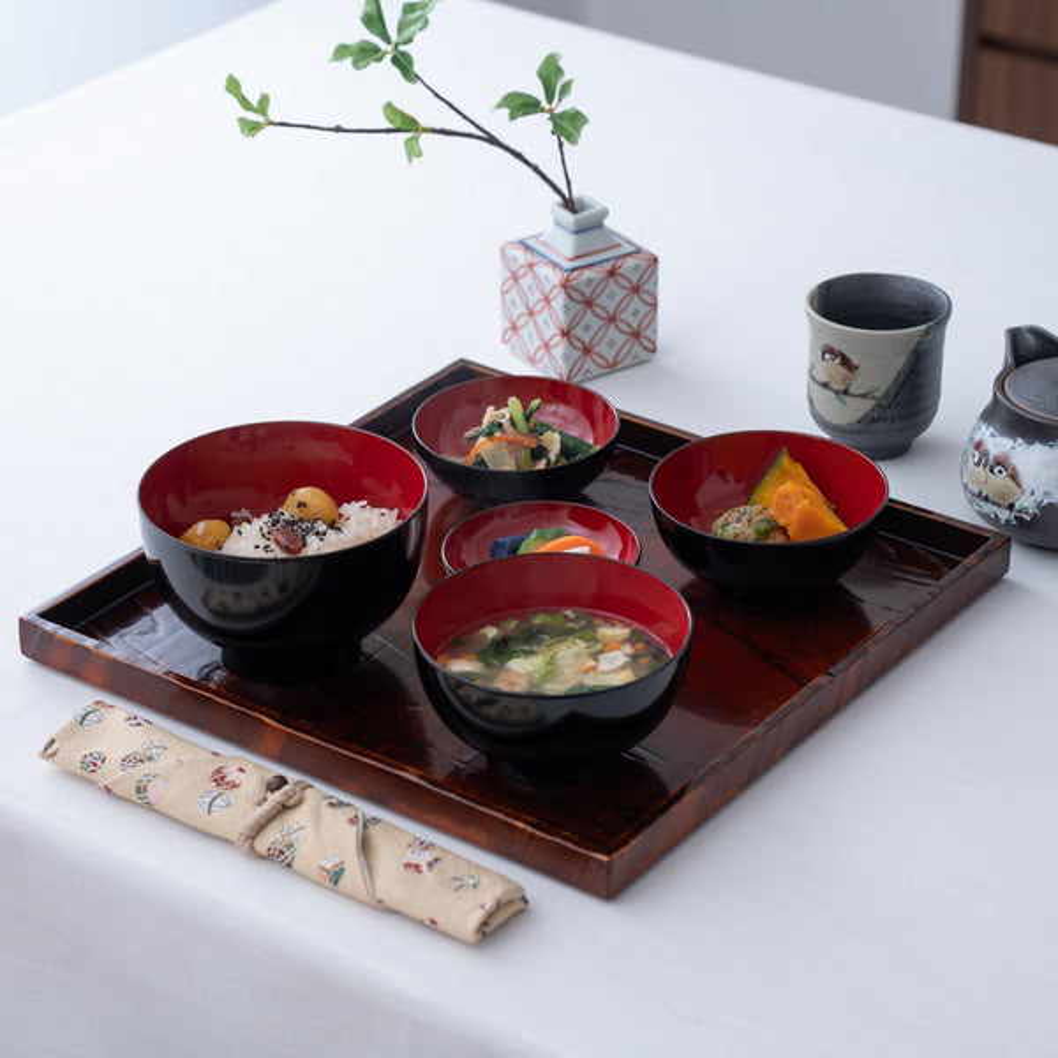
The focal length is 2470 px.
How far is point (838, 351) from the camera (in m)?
1.315
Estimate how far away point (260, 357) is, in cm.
148.5
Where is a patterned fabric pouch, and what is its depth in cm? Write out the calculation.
Location: (284, 822)
Endpoints: (59, 730), (514, 914)
Apparent span = √((514 - 59)² + (914 - 730)²) = 491 px
Physical span ≈ 21.0 cm
Distance = focal length · physical span / apparent span = 2470 · 21.0 / 491 = 105.6 cm
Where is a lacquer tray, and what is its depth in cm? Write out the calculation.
Location: (450, 776)
Endpoints: (34, 656), (1007, 565)
Apparent span = √((1007 - 34)² + (656 - 565)²) = 977 px
Physical span ≈ 44.9 cm
Distance = focal length · physical span / apparent span = 2470 · 44.9 / 977 = 113.5 cm
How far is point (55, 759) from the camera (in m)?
1.100
